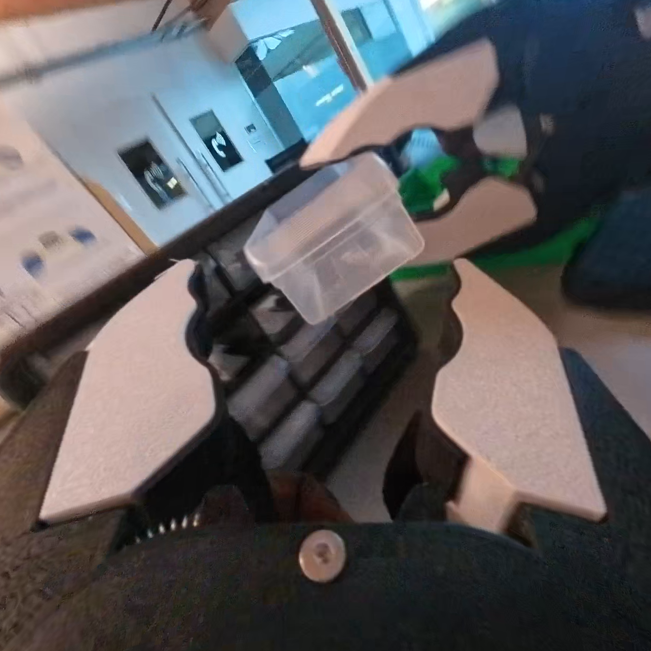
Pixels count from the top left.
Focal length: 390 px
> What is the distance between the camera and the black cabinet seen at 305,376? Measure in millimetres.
320 millimetres
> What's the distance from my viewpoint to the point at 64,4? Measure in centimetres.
354.3 centimetres
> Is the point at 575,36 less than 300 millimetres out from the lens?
Yes
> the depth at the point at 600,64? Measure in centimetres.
13.6 centimetres
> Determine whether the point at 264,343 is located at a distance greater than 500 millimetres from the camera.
No
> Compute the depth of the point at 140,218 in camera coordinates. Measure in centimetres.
454.6 centimetres
